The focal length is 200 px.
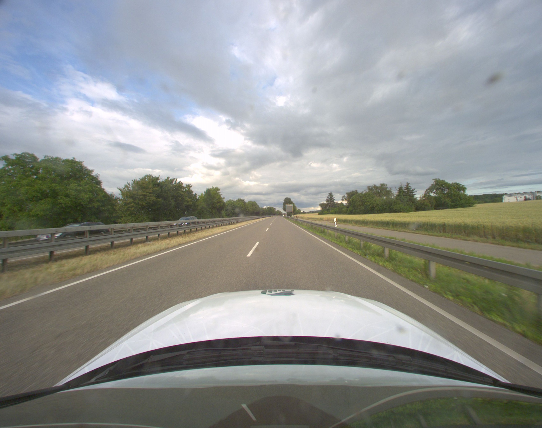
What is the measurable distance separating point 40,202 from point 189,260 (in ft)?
100

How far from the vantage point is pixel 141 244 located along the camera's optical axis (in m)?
11.8

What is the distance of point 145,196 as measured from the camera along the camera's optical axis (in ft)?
104

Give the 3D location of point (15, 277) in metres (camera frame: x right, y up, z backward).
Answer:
(-6.62, -1.63, -5.19)

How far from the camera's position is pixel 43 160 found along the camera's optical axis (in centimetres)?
2693

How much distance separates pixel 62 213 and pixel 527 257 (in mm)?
39238

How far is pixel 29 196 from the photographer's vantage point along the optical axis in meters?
21.6

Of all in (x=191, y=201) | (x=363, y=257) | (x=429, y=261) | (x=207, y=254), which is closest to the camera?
(x=429, y=261)

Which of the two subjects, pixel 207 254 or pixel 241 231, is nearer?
pixel 207 254

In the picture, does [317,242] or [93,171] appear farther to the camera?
[93,171]

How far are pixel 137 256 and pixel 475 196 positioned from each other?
89.9 metres

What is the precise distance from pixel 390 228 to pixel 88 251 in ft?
76.7

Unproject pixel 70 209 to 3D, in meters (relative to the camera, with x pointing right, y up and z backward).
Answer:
(-24.78, 0.38, -24.55)

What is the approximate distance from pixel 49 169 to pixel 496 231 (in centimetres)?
4236

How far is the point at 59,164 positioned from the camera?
2629 centimetres

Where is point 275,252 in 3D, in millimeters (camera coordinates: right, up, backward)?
(39, -1603, -8333)

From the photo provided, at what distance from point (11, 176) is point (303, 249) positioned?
38.4 meters

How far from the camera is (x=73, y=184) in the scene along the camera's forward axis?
25619 mm

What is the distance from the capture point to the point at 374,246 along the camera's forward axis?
781cm

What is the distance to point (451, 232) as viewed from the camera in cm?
1459

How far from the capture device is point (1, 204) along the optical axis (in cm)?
2529

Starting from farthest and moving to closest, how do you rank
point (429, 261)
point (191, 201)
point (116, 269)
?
point (191, 201), point (116, 269), point (429, 261)
